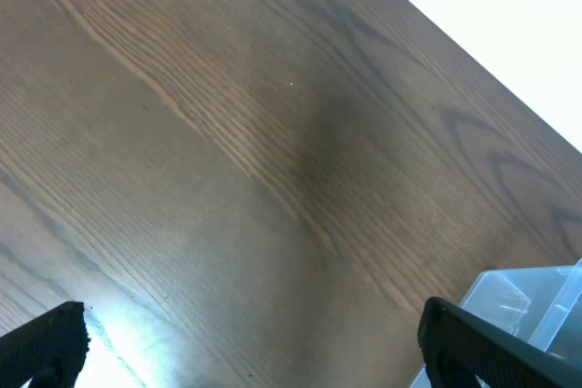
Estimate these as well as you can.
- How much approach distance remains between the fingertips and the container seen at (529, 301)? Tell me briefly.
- About 207 mm, forward only.
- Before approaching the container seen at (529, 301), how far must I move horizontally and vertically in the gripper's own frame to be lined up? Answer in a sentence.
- The gripper should go 298 mm to the right and 188 mm down.
